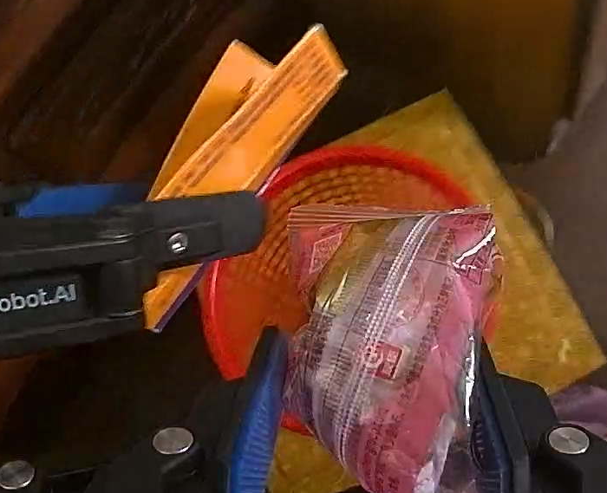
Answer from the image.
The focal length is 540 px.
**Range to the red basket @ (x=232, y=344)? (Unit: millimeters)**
~393 millimetres

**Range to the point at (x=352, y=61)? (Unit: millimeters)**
~839 millimetres

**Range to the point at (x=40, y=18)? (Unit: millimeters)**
~472 millimetres

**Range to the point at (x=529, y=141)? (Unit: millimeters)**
~688 millimetres

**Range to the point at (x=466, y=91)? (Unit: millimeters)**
~687 millimetres

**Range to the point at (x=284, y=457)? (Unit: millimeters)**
~515 millimetres

